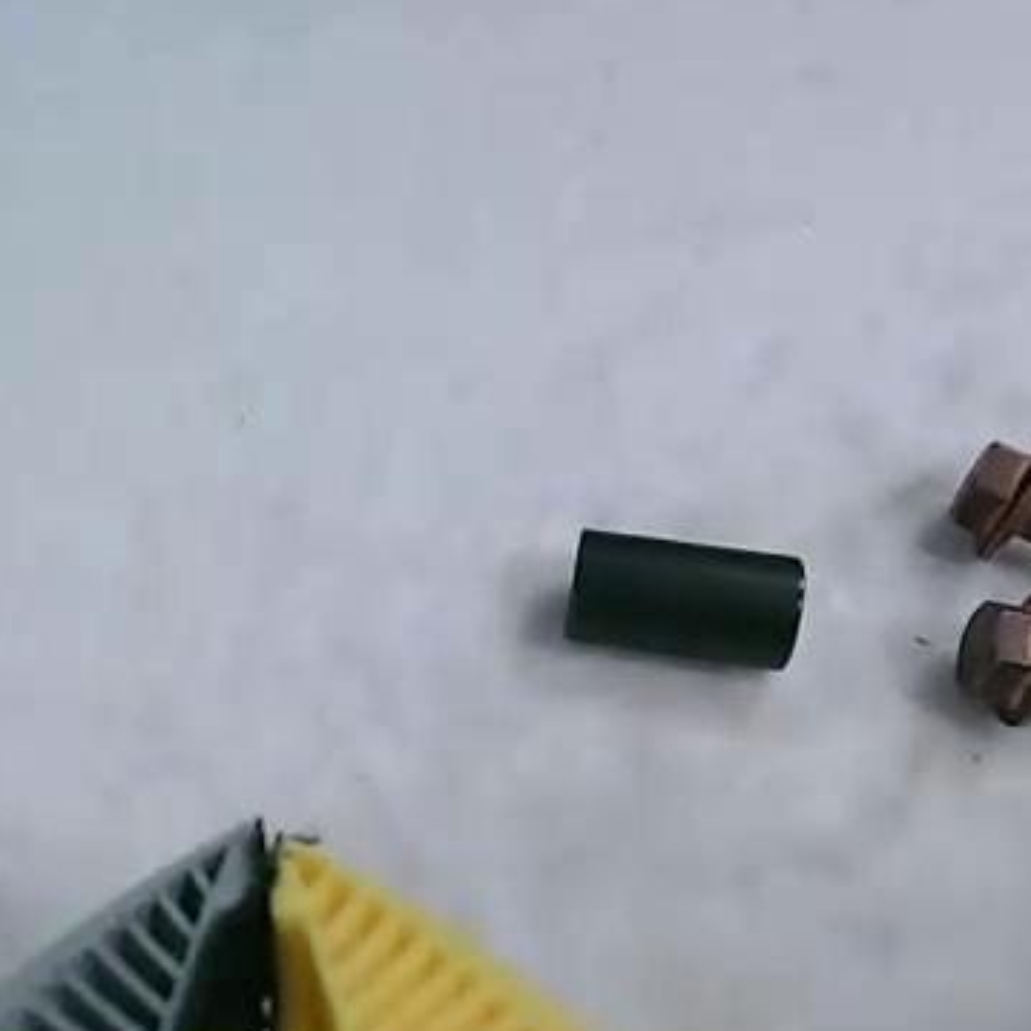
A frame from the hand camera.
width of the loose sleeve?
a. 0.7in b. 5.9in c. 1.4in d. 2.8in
a
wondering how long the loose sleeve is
1.2in
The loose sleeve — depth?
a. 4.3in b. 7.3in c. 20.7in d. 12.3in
b
